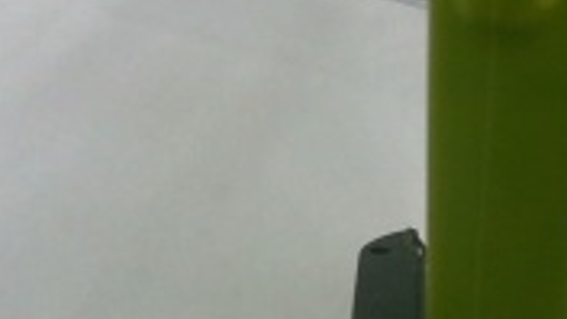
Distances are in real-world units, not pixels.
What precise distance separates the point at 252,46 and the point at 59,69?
0.190ft

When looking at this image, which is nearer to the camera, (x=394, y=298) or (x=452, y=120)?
(x=452, y=120)

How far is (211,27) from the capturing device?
0.243m

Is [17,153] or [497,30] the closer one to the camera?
[497,30]

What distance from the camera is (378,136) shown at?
0.683 ft

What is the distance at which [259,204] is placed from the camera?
19.1cm

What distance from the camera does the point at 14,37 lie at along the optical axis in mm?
238

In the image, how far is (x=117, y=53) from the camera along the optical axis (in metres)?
0.233

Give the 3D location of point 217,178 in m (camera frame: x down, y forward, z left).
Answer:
(0.006, 0.197, 0.017)

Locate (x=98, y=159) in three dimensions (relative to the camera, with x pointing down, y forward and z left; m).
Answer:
(0.001, 0.202, 0.049)

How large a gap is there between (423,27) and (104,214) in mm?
124

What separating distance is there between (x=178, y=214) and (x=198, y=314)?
0.031 m

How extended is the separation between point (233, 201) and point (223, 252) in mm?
17

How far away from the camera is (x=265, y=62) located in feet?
0.759

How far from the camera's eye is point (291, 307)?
0.168 meters

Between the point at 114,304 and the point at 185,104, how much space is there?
0.070 metres

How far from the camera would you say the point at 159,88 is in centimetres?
22.2

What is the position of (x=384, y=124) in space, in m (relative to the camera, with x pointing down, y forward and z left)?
(-0.011, 0.213, -0.031)

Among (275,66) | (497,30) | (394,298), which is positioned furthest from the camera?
(275,66)

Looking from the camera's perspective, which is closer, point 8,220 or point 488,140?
point 488,140

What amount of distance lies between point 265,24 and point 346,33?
0.088ft

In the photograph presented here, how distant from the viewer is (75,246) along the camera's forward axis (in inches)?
7.17

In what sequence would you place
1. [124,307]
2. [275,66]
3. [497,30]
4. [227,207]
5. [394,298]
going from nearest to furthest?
[497,30] → [394,298] → [124,307] → [227,207] → [275,66]
